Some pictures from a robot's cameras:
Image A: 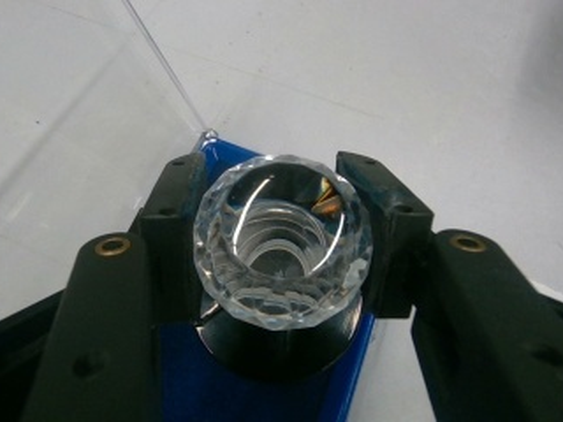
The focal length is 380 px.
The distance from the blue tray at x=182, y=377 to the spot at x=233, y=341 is 31 mm.
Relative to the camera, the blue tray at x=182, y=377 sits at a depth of 115 mm.
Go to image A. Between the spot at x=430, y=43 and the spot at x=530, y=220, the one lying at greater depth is the spot at x=430, y=43.
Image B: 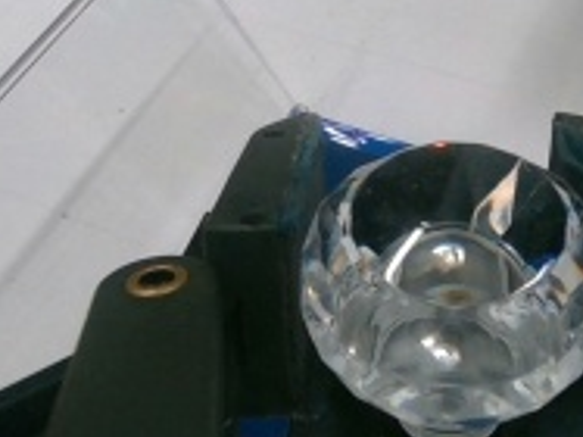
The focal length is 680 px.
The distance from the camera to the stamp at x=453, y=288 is 93 mm.
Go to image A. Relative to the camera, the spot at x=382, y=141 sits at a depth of 177 mm.
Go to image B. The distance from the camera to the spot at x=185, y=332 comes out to 71 mm.
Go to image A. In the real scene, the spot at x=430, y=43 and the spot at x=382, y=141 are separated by 72 mm, point to point.
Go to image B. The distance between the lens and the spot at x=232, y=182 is 94 mm.
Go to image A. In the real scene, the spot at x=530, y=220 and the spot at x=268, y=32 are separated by 152 mm, point to point.
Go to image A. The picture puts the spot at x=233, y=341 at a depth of 97 mm.
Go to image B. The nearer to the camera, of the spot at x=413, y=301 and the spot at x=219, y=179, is the spot at x=413, y=301.
